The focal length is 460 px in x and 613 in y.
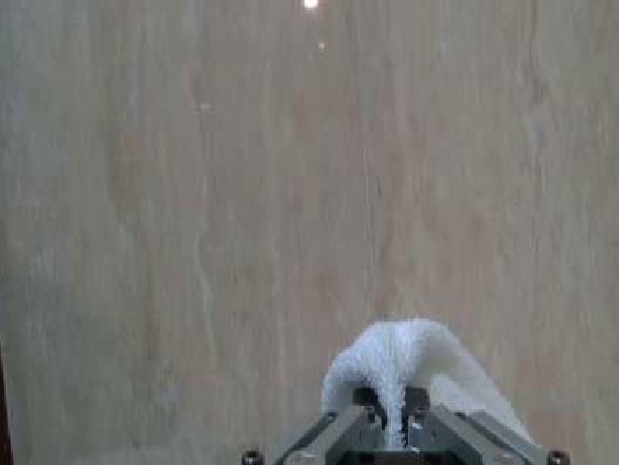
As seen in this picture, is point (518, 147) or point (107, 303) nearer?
point (518, 147)

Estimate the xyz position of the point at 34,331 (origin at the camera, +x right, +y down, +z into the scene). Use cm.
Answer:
(-17.2, 4.7, 31.0)

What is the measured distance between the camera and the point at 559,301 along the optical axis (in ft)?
0.927

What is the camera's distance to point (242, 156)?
0.296m

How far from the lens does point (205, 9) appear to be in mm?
294

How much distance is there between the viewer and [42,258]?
0.308 meters

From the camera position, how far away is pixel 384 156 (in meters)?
0.289

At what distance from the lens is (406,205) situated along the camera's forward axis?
28.9 cm

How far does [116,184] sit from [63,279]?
57 mm

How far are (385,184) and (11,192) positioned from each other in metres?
0.233

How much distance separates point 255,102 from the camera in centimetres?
29.4

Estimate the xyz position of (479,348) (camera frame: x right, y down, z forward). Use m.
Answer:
(0.112, 0.057, 0.288)

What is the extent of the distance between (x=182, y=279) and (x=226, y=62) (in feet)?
0.348

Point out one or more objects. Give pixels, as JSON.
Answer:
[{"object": "towel", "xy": [397, 349]}]

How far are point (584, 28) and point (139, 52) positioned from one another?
0.922 feet

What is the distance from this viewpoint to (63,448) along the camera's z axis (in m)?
0.311
